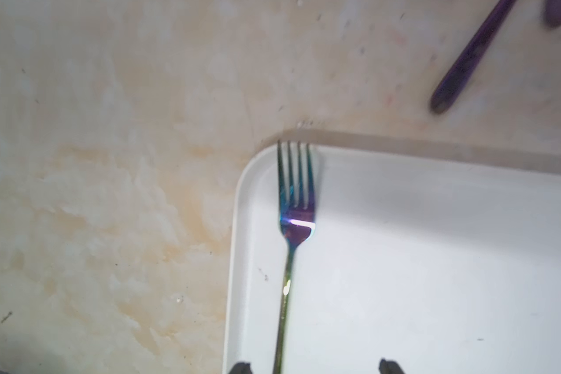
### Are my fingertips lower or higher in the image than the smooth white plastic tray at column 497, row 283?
Lower.

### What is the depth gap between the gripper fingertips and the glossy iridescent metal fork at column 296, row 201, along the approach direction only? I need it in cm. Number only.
8.8

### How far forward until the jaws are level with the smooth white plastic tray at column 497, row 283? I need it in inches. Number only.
2.4

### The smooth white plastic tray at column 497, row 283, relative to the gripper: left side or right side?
right

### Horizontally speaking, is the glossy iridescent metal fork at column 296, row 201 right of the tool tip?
Nope.

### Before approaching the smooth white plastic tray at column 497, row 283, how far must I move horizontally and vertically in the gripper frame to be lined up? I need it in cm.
9.4 to the right and 2.5 down

